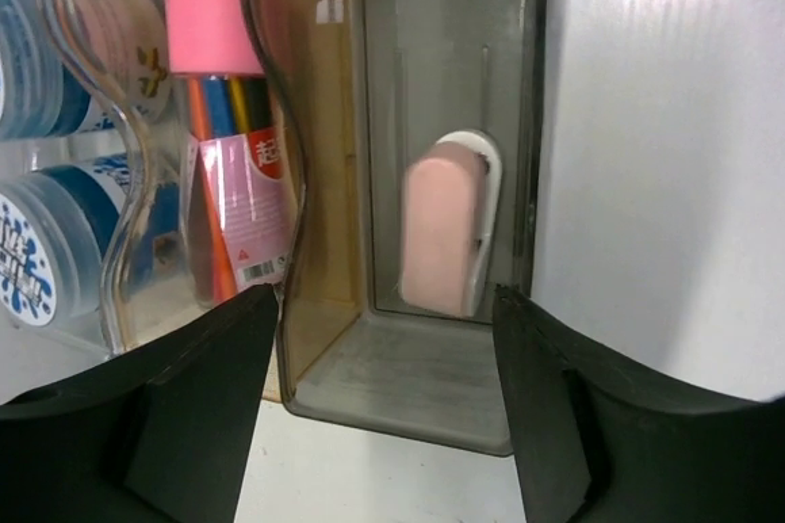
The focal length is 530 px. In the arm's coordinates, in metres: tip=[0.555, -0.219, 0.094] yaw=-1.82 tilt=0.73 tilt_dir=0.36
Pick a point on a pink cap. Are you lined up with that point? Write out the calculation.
Pink cap: pixel (210, 42)
Going straight down, the gripper lands at: (425, 264)
Error right in the image ≈ -0.076 m
Error up in the image ≈ 0.071 m
Image right, in the arm's axes = (cos(yaw), sin(yaw)) = (cos(-1.82), sin(-1.82)) = (-0.247, -0.969)
Image up, in the arm's axes = (-sin(yaw), cos(yaw)) = (0.969, -0.247)
Move = error right × image right + error up × image up = -0.076 × (-0.247, -0.969) + 0.071 × (0.969, -0.247) = (0.088, 0.056) m
New position = tip + move = (0.555, -0.219) + (0.088, 0.056) = (0.643, -0.163) m
Length of the move = √(0.088² + 0.056²) = 0.104 m
Lined up (within 0.02 m)? 0.104 ≥ 0.02, so no
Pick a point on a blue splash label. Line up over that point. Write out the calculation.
Blue splash label: pixel (8, 247)
Going straight down, the gripper lands at: (425, 264)
Error right in the image ≈ -0.160 m
Error up in the image ≈ -0.003 m
Image right, in the arm's axes = (cos(yaw), sin(yaw)) = (cos(-1.82), sin(-1.82)) = (-0.247, -0.969)
Image up, in the arm's axes = (-sin(yaw), cos(yaw)) = (0.969, -0.247)
Move = error right × image right + error up × image up = -0.160 × (-0.247, -0.969) + (-0.003) × (0.969, -0.247) = (0.037, 0.156) m
New position = tip + move = (0.555, -0.219) + (0.037, 0.156) = (0.592, -0.063) m
Length of the move = √(0.037² + 0.156²) = 0.160 m
Already lined up (within 0.02 m)? 0.160 ≥ 0.02, so no
